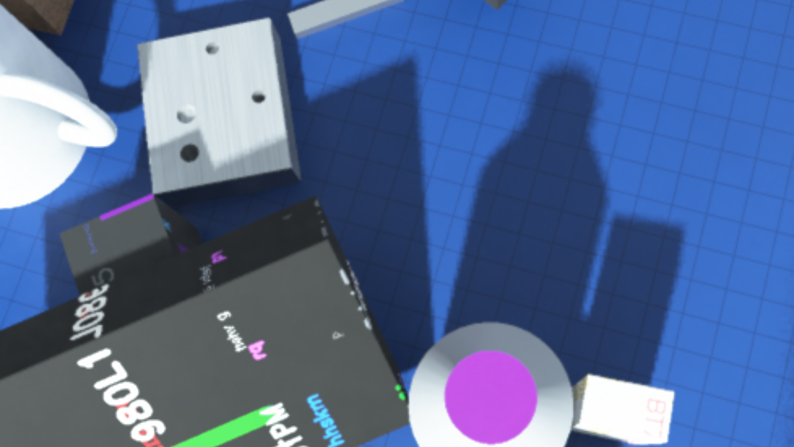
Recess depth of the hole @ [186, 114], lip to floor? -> ~0.2 inches
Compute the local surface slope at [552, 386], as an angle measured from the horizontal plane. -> ~57 degrees
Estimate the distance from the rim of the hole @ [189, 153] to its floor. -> ~0.5 inches
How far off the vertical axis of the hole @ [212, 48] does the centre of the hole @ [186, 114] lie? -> ~1.4 inches
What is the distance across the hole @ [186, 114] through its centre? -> ~0.4 inches
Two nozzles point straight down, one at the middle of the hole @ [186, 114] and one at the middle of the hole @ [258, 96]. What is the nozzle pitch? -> ~1.5 inches
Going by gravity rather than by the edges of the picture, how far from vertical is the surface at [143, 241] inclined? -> ~90 degrees
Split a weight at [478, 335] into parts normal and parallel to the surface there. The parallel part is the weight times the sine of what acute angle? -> ~57 degrees
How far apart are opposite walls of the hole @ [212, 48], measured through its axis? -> ~0.3 inches
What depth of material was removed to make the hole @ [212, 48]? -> ~0.2 inches
